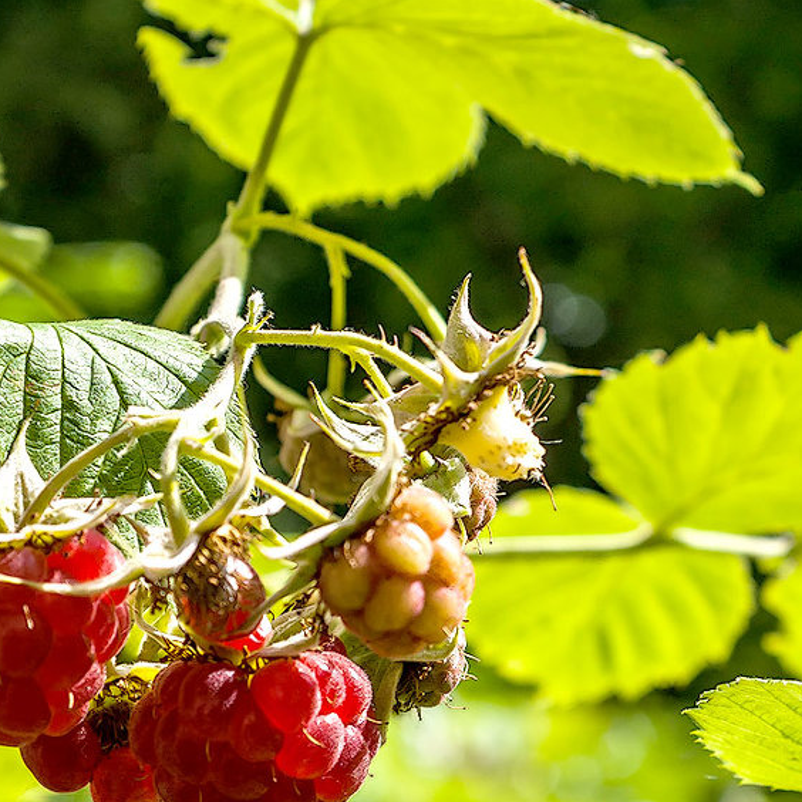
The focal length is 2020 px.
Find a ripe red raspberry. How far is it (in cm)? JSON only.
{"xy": [255, 745], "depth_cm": 12.4}
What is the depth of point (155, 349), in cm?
13.5
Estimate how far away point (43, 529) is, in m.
0.12
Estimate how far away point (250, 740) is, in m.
0.12
